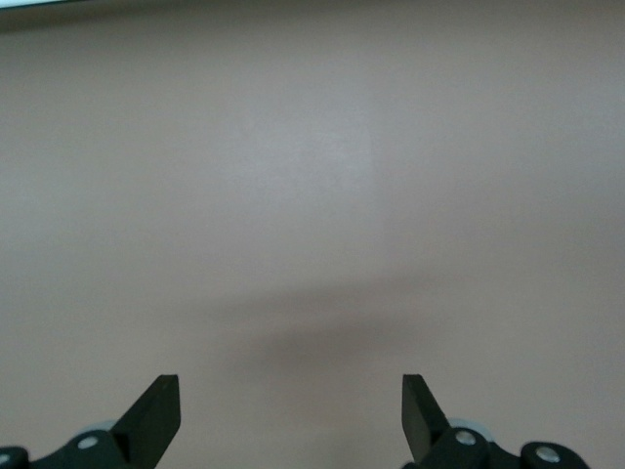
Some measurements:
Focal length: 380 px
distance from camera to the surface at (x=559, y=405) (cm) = 61.1
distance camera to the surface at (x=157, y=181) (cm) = 59.0
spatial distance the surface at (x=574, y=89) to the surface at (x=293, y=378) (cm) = 62.8
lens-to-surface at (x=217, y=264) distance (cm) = 59.9
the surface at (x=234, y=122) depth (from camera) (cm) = 58.1
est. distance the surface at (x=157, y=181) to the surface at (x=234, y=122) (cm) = 15.2
